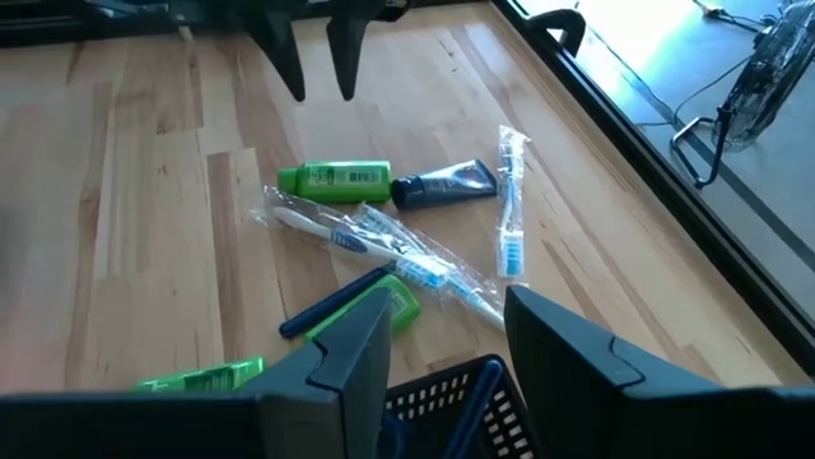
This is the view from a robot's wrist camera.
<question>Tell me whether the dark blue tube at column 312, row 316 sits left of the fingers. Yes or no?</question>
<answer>yes</answer>
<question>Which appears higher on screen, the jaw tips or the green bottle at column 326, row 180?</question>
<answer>the green bottle at column 326, row 180</answer>
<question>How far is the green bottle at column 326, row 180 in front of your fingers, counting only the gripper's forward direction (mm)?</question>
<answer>246 mm</answer>
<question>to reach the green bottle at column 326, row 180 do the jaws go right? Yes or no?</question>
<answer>no</answer>
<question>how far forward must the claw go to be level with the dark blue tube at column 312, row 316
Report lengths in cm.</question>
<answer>15.7 cm</answer>
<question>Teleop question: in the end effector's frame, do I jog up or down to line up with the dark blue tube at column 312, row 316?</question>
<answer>down</answer>
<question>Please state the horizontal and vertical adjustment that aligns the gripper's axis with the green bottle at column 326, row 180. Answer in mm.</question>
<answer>left 87 mm; down 29 mm</answer>
